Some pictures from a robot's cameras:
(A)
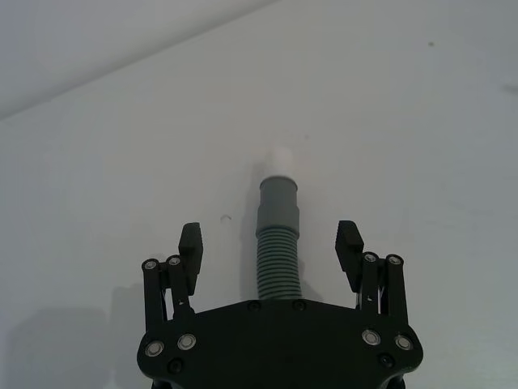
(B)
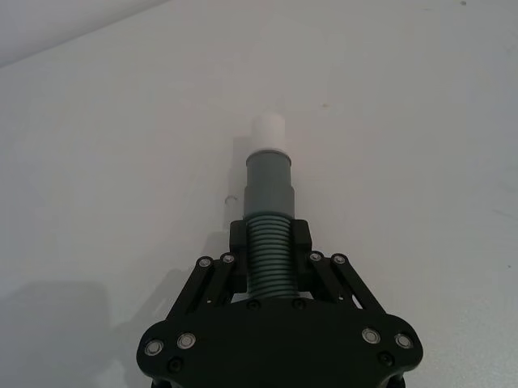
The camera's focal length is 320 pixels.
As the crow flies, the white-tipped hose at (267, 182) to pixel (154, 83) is one hundred sixty-one millimetres.
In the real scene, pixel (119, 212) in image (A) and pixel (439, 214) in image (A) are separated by two hundred fifty-six millimetres, point to point.
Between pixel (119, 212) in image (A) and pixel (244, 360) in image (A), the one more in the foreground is pixel (244, 360) in image (A).
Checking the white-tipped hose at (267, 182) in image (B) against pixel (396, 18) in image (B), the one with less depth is the white-tipped hose at (267, 182) in image (B).
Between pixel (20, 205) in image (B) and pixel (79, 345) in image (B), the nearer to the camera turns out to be pixel (79, 345) in image (B).
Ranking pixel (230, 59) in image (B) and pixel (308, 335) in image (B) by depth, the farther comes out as pixel (230, 59) in image (B).
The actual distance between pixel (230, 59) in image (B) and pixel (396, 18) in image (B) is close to one hundred forty-eight millimetres.
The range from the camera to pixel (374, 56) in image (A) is three hundred twenty millimetres.
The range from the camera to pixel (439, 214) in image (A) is two hundred thirty-four millimetres.
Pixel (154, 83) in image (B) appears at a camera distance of two hundred seventy-one millimetres.
